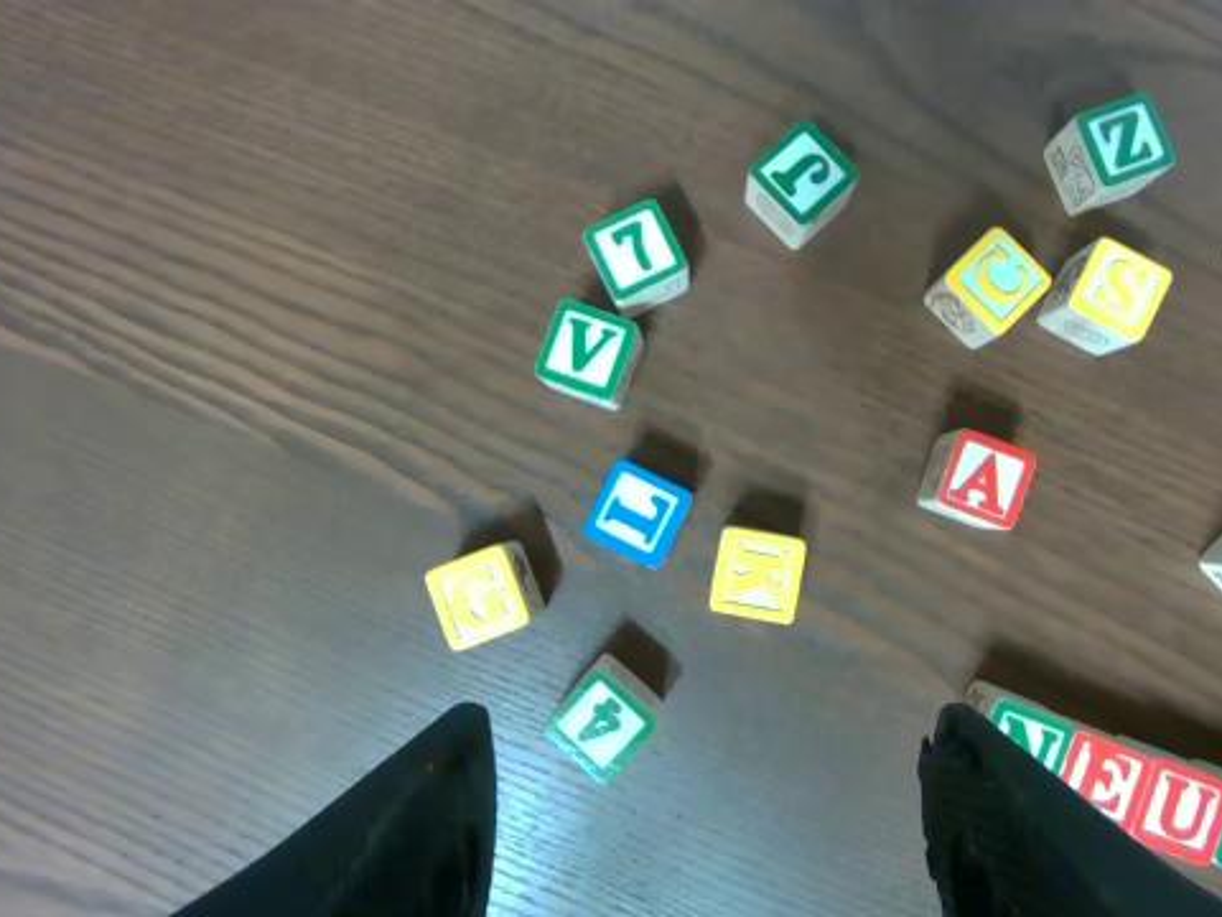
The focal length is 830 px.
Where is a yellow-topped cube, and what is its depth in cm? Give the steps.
Pixel: (1108, 294)
Edge pixels: (1081, 347), (1130, 249)
Apparent size = √((1130 − 1081)² + (347 − 249)²) = 110 px
Actual size ≈ 3.9 cm
Distance from the camera = focal length × actual size ÷ apparent size = 830 × 3.9 ÷ 110 = 29.4 cm
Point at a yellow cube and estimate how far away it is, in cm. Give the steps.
Pixel: (762, 556)
Edge pixels: (715, 567), (800, 583)
Apparent size = √((800 − 715)² + (583 − 567)²) = 86 px
Actual size ≈ 3.1 cm
Distance from the camera = focal length × actual size ÷ apparent size = 830 × 3.1 ÷ 86 = 29.9 cm
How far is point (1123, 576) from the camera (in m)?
0.32
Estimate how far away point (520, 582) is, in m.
0.30
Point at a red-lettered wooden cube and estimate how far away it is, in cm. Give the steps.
Pixel: (978, 475)
Edge pixels: (930, 463), (1024, 497)
Apparent size = √((1024 − 930)² + (497 − 463)²) = 100 px
Actual size ≈ 3.5 cm
Distance from the camera = focal length × actual size ÷ apparent size = 830 × 3.5 ÷ 100 = 29.1 cm
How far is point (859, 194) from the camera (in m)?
0.33
